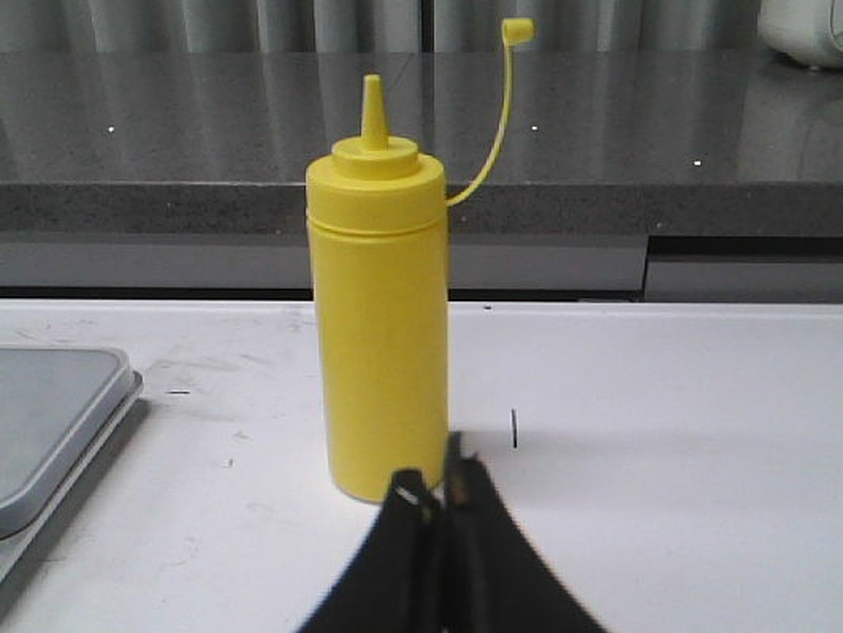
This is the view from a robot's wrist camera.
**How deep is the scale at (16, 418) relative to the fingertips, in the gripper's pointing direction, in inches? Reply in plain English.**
The axial distance from the jaws to the scale at (16, 418) is 10.1 in.

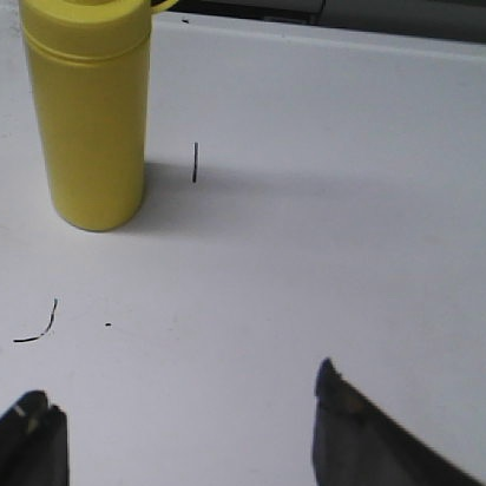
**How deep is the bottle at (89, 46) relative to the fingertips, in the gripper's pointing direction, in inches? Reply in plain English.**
The axial distance from the jaws to the bottle at (89, 46) is 7.2 in.

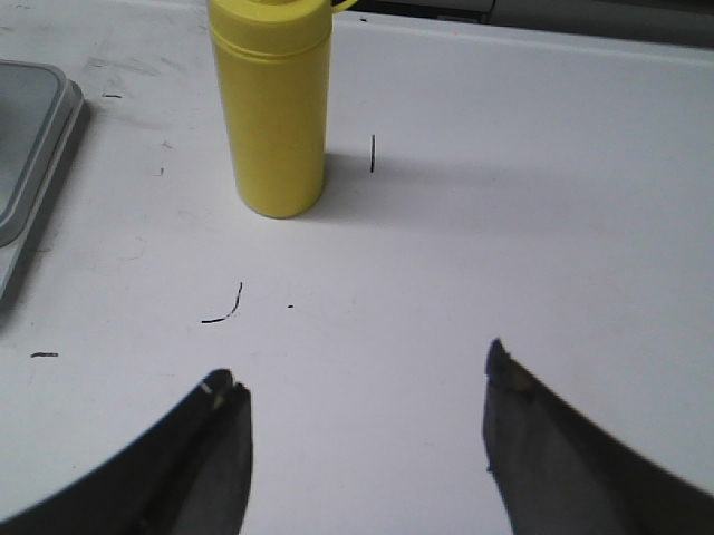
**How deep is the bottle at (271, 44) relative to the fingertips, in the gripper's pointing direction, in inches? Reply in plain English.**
The axial distance from the jaws to the bottle at (271, 44) is 7.2 in.

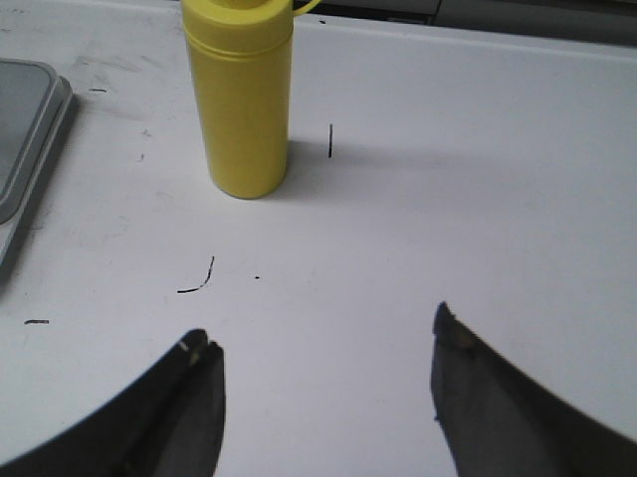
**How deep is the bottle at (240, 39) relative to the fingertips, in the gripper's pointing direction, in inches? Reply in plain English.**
The axial distance from the jaws to the bottle at (240, 39) is 7.1 in.

